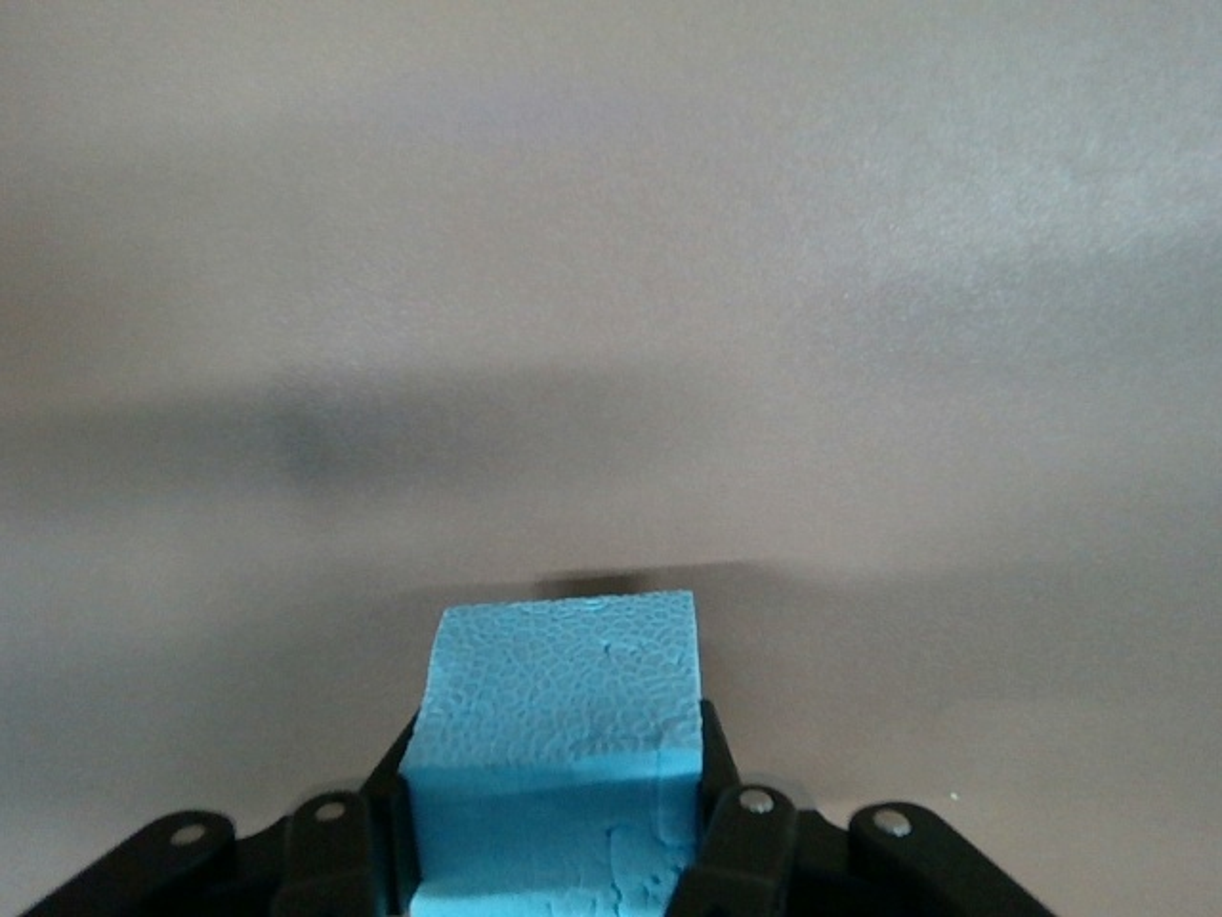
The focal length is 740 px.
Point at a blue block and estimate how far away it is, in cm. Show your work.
Location: (554, 759)
Opposite edges: (407, 754), (701, 754)
Size in the image = 701 - 407 = 294 px
True size: about 5.1 cm
Depth = focal length * true size / size in the image = 740 * 5.1 / 294 = 12.8 cm
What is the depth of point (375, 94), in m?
0.19
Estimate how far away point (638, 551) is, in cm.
20.0
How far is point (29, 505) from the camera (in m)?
0.22
